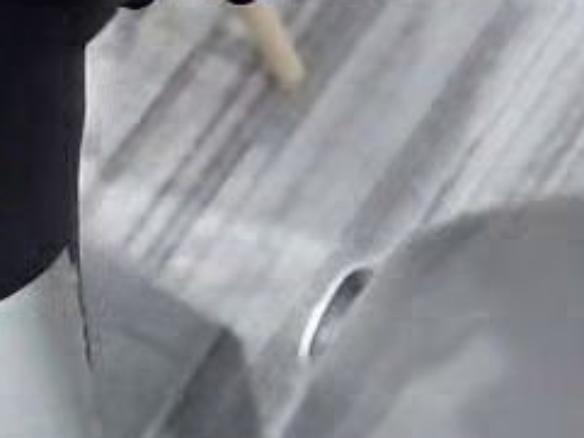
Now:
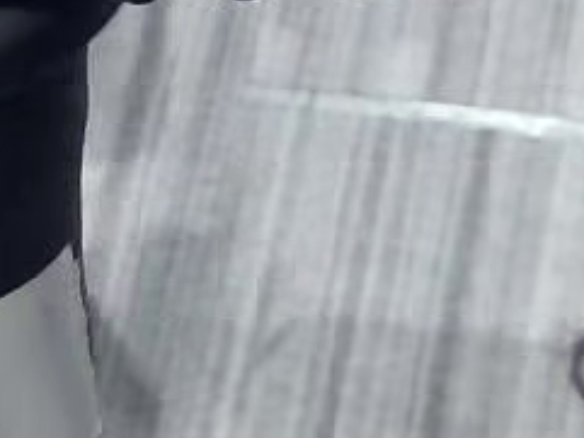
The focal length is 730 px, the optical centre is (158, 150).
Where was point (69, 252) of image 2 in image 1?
on the gripper
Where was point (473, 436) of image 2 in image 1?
out of view
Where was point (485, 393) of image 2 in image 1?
out of view
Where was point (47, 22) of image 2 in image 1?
on the gripper
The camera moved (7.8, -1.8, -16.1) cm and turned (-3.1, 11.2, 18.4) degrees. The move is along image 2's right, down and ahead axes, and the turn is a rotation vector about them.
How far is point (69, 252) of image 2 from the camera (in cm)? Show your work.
Match in image 1: it moves with the camera, so can't triangulate
Estimated depth ≈ 6.4 cm
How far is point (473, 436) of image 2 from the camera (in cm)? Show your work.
Match in image 1: out of view, so can't triangulate
Estimated depth ≈ 49.9 cm
